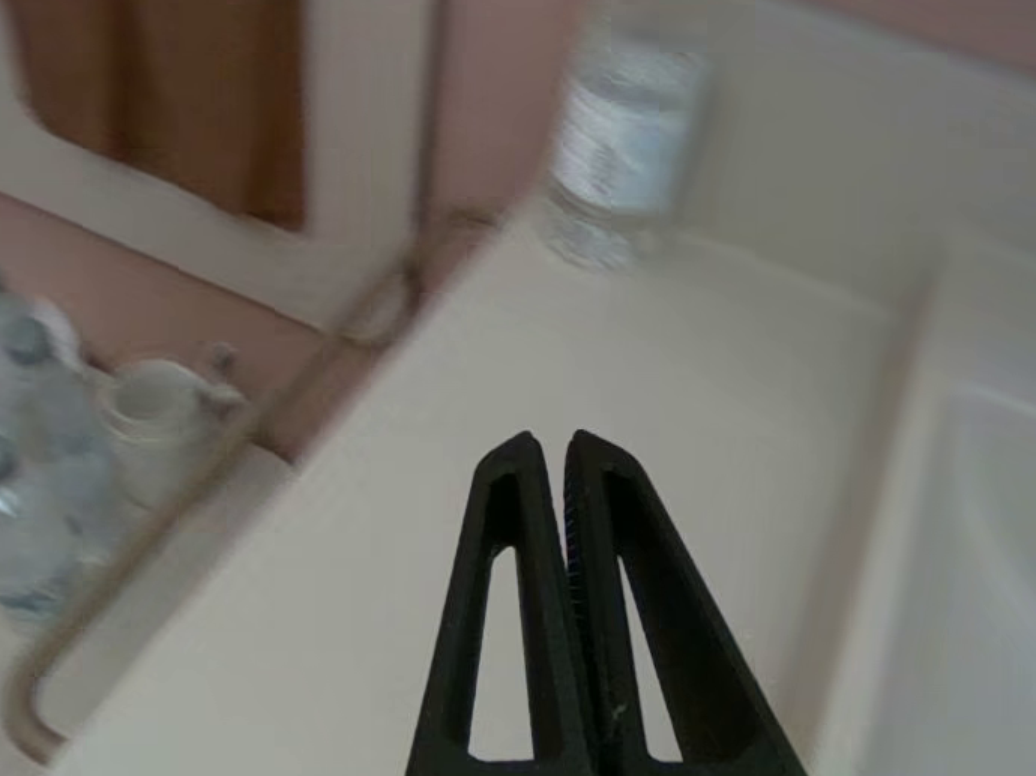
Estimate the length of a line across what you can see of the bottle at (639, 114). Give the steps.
Real size: about 7.6 cm
Opposite edges: (565, 98), (699, 127)
Apparent size = sqrt((699 - 565)^2 + (127 - 98)^2) = 137 px
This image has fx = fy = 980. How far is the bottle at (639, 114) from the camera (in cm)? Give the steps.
Distance = focal length * real size / apparent size = 980 * 7.6 / 137 = 54.4 cm
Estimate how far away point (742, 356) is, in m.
0.542
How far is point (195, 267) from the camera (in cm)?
84.9
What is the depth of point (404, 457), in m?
0.476
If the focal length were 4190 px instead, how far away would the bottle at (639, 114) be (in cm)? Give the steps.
Distance = focal length * real size / apparent size = 4190 * 7.6 / 137 = 232.4 cm
